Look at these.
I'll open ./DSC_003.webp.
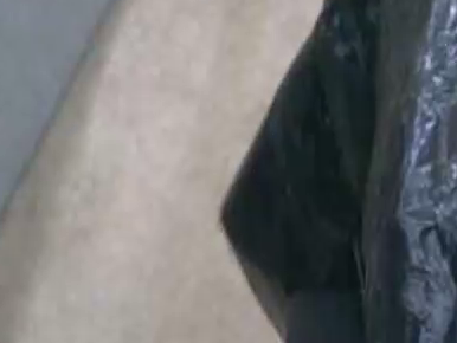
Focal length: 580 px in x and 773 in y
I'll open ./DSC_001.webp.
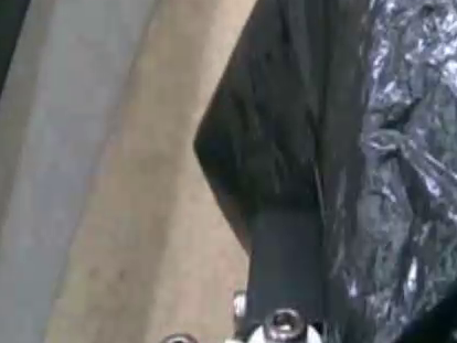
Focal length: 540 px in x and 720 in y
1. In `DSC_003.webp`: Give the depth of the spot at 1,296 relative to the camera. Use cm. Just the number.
53.6
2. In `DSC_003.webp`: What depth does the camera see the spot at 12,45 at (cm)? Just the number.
54.3
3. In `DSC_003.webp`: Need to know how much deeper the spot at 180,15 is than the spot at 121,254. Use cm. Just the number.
12.3
